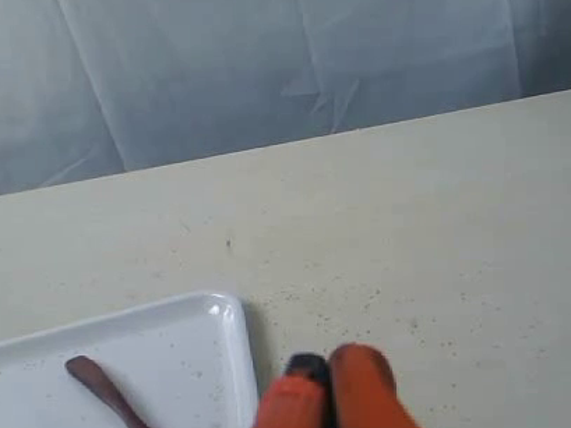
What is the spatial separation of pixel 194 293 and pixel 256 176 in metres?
0.186

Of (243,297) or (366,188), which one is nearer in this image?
(243,297)

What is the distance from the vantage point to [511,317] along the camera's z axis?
408 millimetres

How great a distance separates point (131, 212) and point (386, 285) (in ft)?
0.853

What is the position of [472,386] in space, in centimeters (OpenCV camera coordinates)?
(10.1, 9.3, 36.7)

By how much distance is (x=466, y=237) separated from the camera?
487 millimetres

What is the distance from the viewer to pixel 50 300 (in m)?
0.517

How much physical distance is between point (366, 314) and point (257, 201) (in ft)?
0.613

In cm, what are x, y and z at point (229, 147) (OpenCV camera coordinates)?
(-6.4, -7.7, 79.6)

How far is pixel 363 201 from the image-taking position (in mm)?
557

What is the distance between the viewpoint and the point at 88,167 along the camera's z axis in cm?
80.9

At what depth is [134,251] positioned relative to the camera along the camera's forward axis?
55.7 cm

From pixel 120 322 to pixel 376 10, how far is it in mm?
435

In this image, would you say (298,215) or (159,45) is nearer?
(298,215)

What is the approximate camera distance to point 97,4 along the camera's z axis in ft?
2.344

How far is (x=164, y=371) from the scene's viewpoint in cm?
42.3

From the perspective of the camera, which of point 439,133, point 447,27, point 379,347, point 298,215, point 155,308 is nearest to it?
point 379,347

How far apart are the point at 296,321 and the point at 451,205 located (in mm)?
168

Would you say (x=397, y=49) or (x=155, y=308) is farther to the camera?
(x=397, y=49)

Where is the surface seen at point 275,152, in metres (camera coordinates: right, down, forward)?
(-0.009, -0.060, 0.668)

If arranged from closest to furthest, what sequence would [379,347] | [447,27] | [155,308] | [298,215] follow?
1. [379,347]
2. [155,308]
3. [298,215]
4. [447,27]

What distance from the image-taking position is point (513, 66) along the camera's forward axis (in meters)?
0.763

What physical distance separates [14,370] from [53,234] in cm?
17.5
